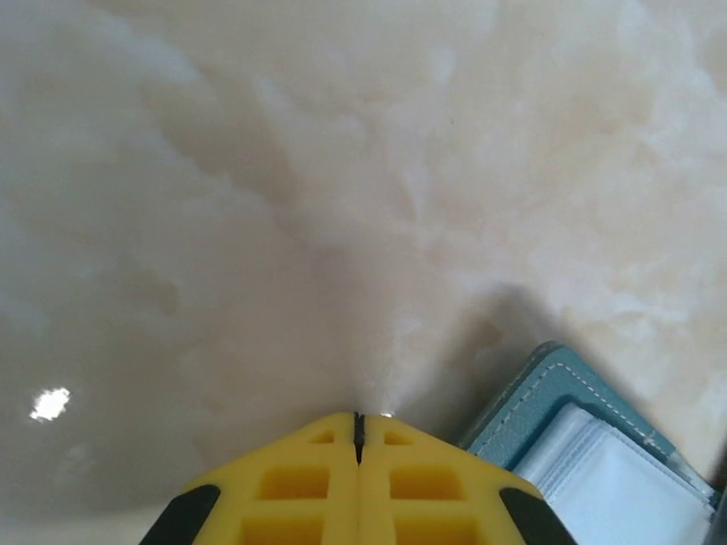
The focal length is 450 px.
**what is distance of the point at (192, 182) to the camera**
The point at (192, 182) sits about 3.0in away.

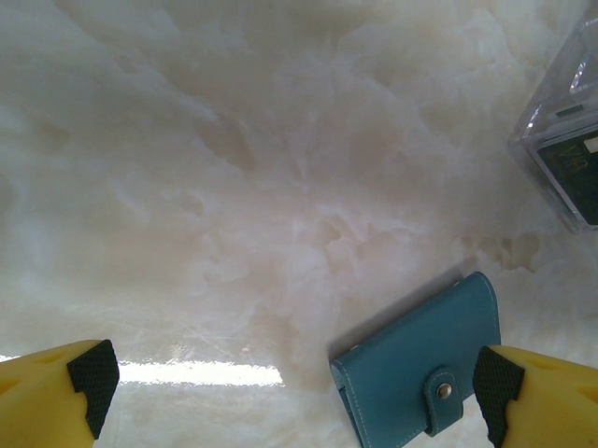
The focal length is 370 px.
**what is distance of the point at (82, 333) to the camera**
The point at (82, 333) sits about 5.6in away.

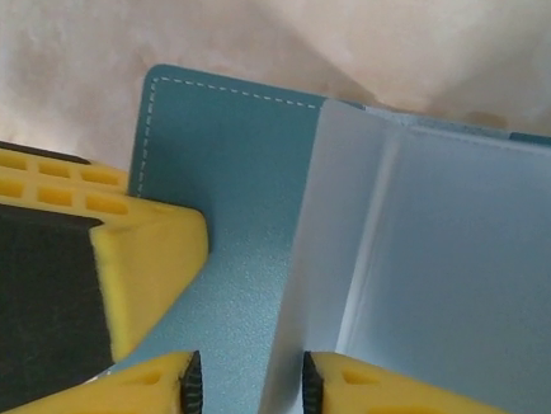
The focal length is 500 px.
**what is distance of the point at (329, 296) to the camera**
The point at (329, 296) sits about 4.5in away.

